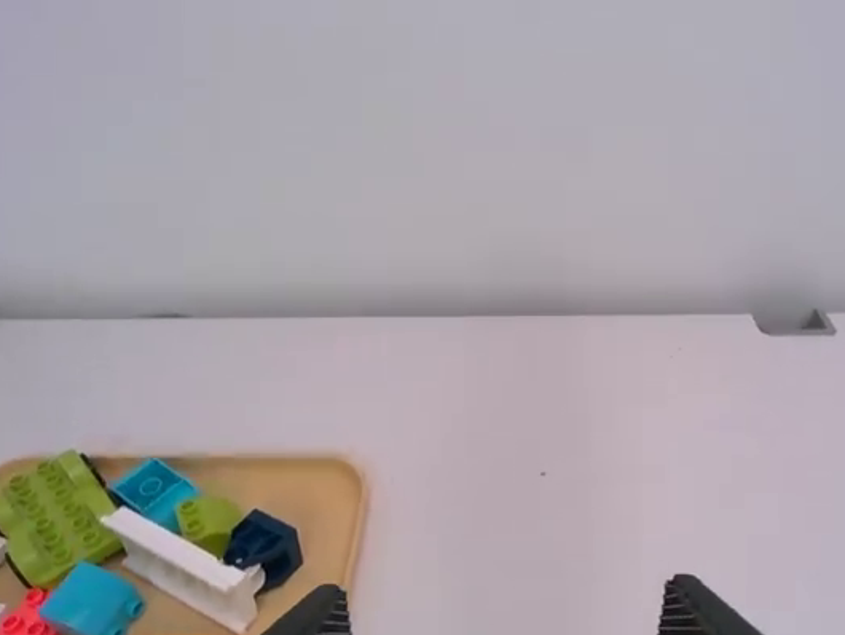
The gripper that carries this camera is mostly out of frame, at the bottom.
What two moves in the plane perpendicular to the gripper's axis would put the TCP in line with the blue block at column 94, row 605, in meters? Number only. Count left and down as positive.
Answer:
[+0.22, +0.18]
